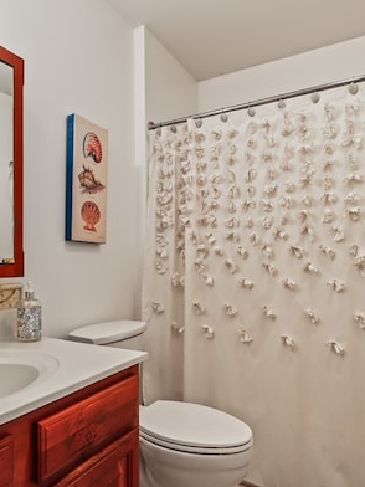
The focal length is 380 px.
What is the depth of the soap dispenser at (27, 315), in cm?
133.4
